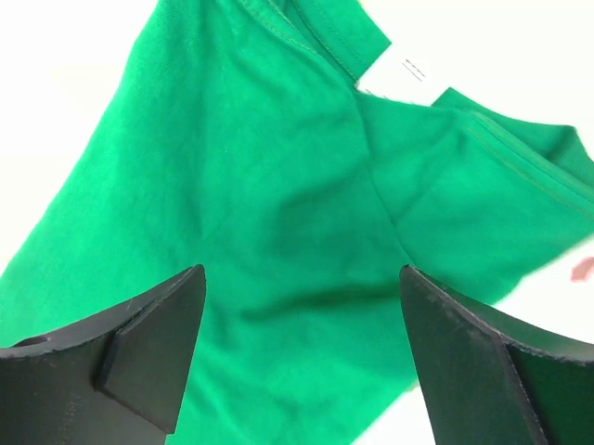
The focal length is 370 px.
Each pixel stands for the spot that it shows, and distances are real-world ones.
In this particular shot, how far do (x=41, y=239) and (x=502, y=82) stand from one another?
268 millimetres

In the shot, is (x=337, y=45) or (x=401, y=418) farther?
(x=401, y=418)

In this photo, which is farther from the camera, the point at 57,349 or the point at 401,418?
the point at 401,418

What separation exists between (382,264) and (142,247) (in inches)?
5.23

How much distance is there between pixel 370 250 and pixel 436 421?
96mm

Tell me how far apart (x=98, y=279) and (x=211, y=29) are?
152 mm

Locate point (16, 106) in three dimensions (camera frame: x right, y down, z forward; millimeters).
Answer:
(-160, -68, 200)

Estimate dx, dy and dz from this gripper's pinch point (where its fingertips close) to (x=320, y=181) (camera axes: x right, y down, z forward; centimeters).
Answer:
(1.0, -4.2, 3.8)

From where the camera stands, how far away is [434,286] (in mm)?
114

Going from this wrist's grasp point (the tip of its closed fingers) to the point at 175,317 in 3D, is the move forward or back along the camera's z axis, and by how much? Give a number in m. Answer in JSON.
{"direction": "back", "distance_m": 0.038}

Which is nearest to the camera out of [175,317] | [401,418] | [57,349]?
[57,349]

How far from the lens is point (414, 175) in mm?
181

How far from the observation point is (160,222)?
0.20m

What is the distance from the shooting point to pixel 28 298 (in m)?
0.22

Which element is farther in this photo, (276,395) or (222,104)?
(276,395)

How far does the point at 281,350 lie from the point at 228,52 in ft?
0.53

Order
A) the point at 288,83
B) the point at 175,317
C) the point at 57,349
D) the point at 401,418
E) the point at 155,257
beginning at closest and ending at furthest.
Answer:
1. the point at 57,349
2. the point at 175,317
3. the point at 288,83
4. the point at 155,257
5. the point at 401,418

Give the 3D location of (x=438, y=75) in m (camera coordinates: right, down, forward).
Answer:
(0.068, -0.078, 0.185)

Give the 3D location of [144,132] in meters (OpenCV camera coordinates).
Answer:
(-0.083, -0.050, 0.189)

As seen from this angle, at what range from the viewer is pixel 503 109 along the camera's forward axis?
186mm

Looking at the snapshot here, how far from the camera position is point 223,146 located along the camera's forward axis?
7.48 inches

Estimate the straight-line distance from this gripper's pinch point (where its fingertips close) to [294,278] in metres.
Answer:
0.05

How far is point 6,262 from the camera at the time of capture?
219 mm

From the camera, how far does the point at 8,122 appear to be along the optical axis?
0.20 meters

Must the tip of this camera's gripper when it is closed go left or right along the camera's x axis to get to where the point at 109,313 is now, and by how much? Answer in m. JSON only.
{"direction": "left", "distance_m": 0.048}

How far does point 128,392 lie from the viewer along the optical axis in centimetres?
8.3

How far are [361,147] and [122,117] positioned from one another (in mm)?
125
